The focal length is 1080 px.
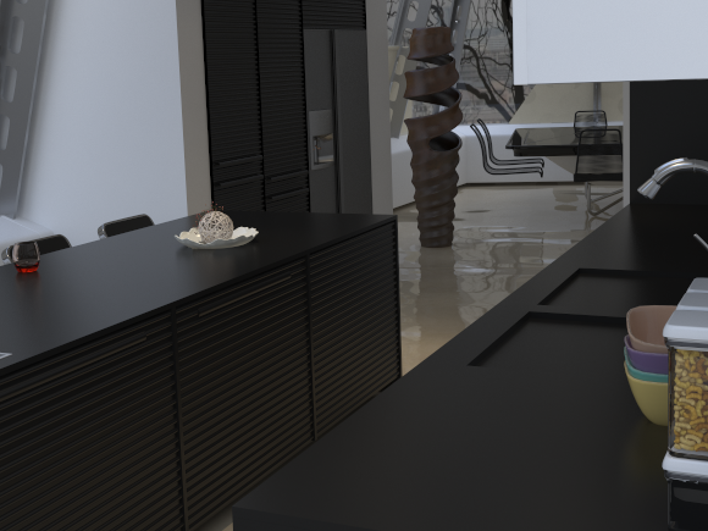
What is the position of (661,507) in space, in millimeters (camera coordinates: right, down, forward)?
(474, 373, 1727)

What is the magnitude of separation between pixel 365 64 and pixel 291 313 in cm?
432

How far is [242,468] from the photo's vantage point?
3787 mm

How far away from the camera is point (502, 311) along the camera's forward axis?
3046 mm

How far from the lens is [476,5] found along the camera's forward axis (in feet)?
42.7

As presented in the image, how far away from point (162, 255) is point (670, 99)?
2434mm

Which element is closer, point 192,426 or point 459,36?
point 192,426

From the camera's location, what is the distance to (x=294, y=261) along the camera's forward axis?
4084 mm

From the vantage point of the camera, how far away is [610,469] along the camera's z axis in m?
1.88

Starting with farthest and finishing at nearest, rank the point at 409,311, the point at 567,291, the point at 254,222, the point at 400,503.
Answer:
the point at 409,311 > the point at 254,222 > the point at 567,291 > the point at 400,503

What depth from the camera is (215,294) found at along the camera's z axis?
11.7ft

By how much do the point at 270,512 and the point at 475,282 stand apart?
6010 millimetres

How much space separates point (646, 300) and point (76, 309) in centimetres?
169

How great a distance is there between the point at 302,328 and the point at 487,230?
19.6 ft

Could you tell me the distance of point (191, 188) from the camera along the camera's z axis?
19.8 feet

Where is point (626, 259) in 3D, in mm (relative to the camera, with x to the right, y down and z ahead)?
(929, -23, 3754)

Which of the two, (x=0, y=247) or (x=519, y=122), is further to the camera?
(x=519, y=122)

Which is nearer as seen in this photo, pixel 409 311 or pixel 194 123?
pixel 194 123

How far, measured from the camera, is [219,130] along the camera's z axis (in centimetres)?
628

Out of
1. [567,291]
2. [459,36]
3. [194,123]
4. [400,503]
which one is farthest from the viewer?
[459,36]

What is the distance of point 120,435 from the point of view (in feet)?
10.2

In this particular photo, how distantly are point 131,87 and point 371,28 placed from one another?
2662mm

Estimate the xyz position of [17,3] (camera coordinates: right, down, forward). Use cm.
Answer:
(-196, -153, 615)
